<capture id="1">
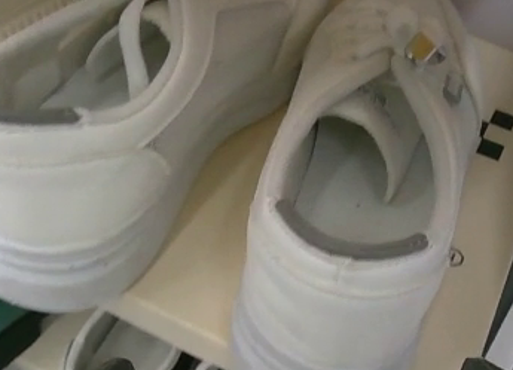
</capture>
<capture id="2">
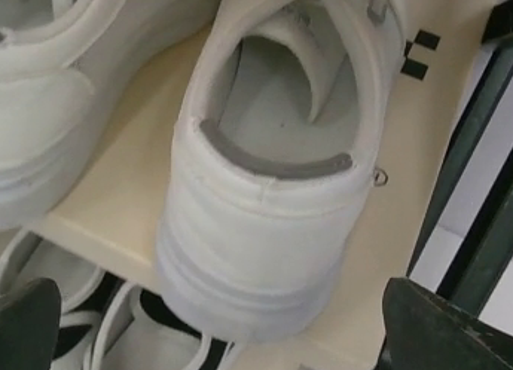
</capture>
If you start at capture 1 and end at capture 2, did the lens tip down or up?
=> down
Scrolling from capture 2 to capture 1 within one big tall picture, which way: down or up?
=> up
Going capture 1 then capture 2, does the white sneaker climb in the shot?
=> yes
